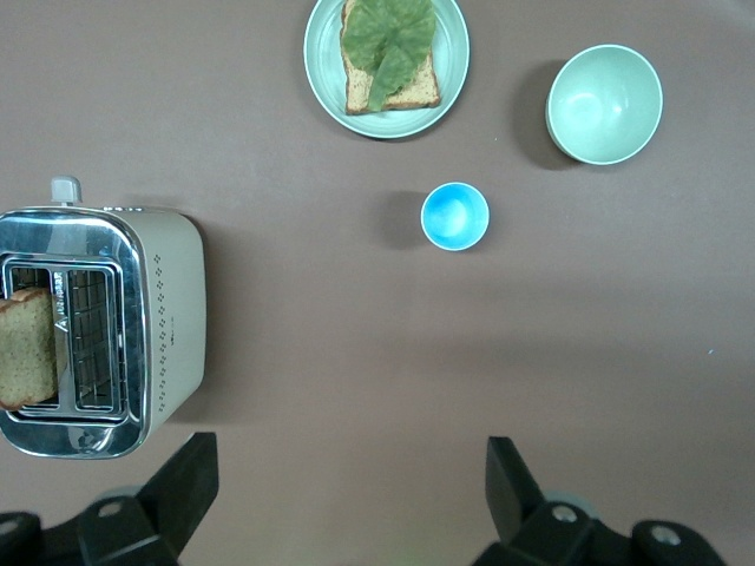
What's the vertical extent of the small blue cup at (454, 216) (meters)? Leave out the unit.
0.06

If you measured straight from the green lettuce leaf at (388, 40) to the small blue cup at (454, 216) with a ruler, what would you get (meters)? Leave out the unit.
0.22

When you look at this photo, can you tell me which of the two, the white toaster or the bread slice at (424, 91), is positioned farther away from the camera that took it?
bread slice

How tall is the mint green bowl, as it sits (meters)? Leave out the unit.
0.05

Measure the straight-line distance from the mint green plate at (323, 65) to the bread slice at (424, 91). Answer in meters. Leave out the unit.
0.13

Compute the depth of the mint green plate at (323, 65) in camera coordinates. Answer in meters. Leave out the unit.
0.55

